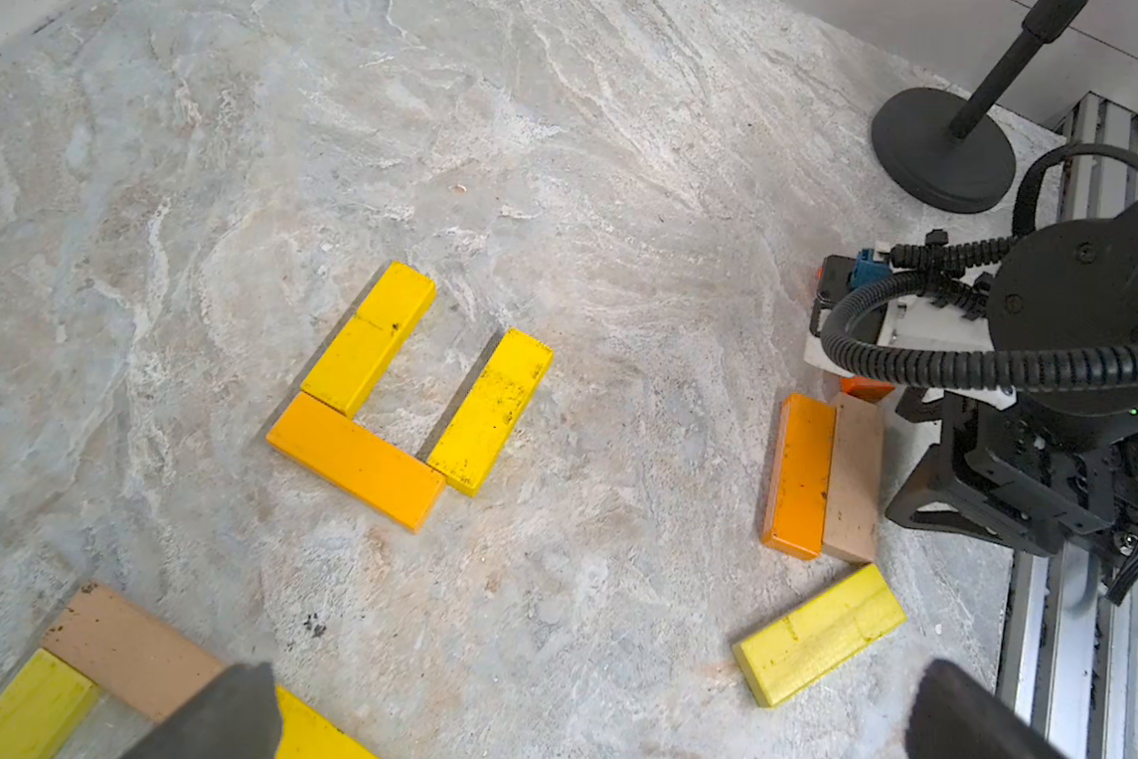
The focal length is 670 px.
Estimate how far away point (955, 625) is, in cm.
36.3
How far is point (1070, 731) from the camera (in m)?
0.341
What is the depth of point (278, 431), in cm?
34.2
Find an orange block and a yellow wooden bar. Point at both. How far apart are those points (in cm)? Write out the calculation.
Orange block: pixel (802, 456), depth: about 38.1 cm
Yellow wooden bar: pixel (365, 347), depth: about 37.0 cm
Offset in the image plane: about 25.3 cm
Depth offset = 38.1 - 37.0 = 1.1 cm
Distance = sqrt(offset in the image plane^2 + depth offset^2) = sqrt(25.3^2 + 1.1^2) = 25.3 cm
